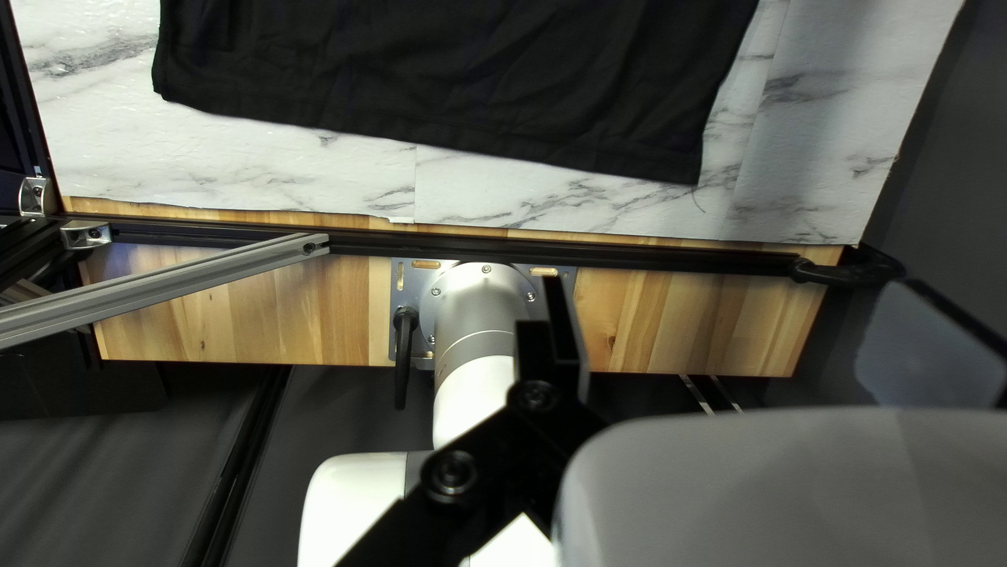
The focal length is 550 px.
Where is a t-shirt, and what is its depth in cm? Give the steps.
Pixel: (568, 83)
Opposite edges: (157, 91), (716, 91)
Apparent size = 716 - 157 = 559 px
True size ≈ 47.1 cm
Distance from the camera = focal length · true size / apparent size = 550 · 47.1 / 559 = 46.3 cm
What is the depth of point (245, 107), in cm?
46.0
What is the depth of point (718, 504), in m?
0.067
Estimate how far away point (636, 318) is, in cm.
60.3
